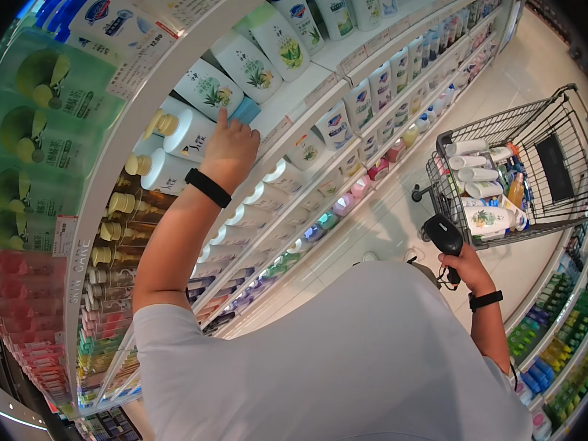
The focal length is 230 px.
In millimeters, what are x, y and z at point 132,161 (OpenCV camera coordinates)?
(-252, -96, 280)

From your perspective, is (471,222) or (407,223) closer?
(471,222)

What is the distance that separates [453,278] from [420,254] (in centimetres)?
85.1

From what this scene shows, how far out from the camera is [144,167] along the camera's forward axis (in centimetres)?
30.6

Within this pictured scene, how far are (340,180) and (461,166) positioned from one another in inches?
19.69

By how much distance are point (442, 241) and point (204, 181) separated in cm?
45.2

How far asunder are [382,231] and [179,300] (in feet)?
3.96

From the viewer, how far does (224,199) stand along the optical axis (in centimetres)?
32.0

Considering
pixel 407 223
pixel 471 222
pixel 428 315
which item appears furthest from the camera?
pixel 407 223

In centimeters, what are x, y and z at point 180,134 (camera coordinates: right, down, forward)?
(-18.0, -13.8, 30.8)

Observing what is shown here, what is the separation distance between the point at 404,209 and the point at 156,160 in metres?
1.27

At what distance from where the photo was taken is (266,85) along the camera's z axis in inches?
16.76

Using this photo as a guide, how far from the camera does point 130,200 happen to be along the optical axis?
0.33 metres

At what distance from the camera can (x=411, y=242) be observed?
121.0cm

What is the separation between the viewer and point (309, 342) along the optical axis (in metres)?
0.23

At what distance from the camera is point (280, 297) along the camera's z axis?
1.99 metres

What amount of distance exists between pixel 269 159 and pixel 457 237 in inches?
16.80

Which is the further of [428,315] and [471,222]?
[471,222]

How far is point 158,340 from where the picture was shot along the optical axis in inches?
7.70

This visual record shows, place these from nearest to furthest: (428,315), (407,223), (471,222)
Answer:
(428,315) < (471,222) < (407,223)

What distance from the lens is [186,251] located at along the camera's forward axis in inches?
10.90

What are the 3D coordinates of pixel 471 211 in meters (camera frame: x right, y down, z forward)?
(0.546, -0.036, 0.534)
